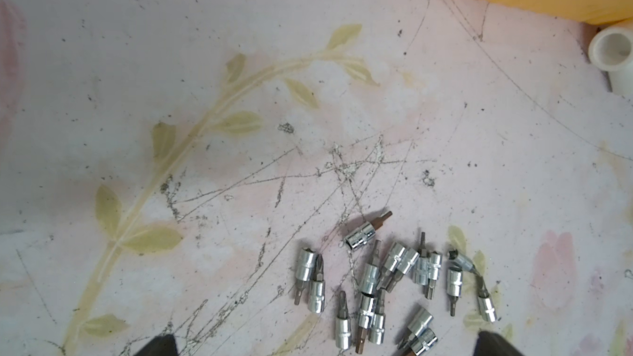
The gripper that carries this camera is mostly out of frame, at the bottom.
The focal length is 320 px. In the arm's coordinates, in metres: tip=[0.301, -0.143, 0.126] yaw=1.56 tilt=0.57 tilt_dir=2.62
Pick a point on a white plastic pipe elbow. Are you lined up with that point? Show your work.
White plastic pipe elbow: at (628, 51)
Spot straight below the gripper: (273, 264)
Error right in the image ≈ 0.279 m
Error up in the image ≈ 0.147 m
Image right, in the arm's axes = (cos(yaw), sin(yaw)) = (cos(1.56), sin(1.56)) = (0.011, 1.000)
Image up, in the arm's axes = (-sin(yaw), cos(yaw)) = (-1.000, 0.011)
Move = error right * image right + error up * image up = 0.279 * (0.011, 1.000) + 0.147 * (-1.000, 0.011) = (-0.144, 0.281) m
Target = tip + move = (0.301, -0.143) + (-0.144, 0.281) = (0.157, 0.138) m
Distance to move = sqrt((-0.144)^2 + 0.281^2) = 0.316 m
Lined up (within 0.02 m)? 0.316 >= 0.02, so no
